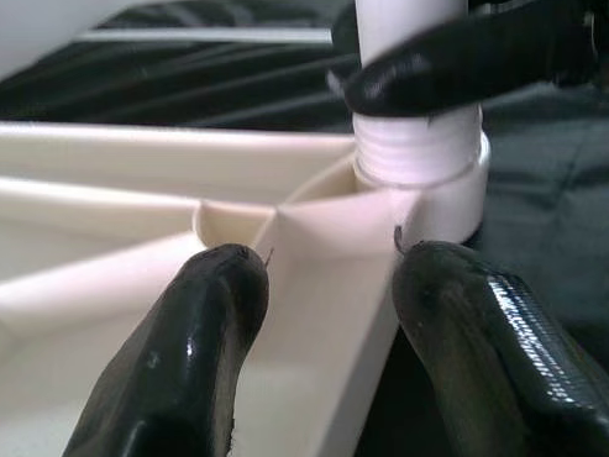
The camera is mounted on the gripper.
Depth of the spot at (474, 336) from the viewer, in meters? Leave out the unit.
0.066

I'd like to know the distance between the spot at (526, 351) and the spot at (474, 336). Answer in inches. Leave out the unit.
0.3

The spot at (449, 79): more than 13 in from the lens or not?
No

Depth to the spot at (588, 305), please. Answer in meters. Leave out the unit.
0.195

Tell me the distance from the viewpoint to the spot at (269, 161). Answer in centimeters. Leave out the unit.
26.6

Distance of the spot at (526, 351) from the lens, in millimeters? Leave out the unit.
61

